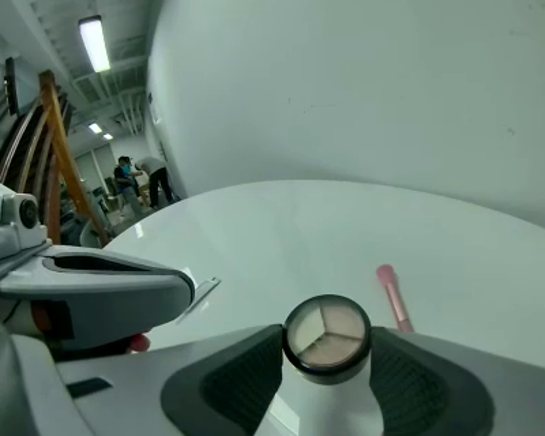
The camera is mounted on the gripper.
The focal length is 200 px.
Of the spot at (147, 296) and the spot at (364, 121), the shallower in depth is the spot at (147, 296).
distance from the spot at (262, 205) to the spot at (331, 395) is roughly 0.388 m
In terms of distance to the camera, between the spot at (158, 96) and the spot at (262, 205) the larger belongs to the spot at (158, 96).
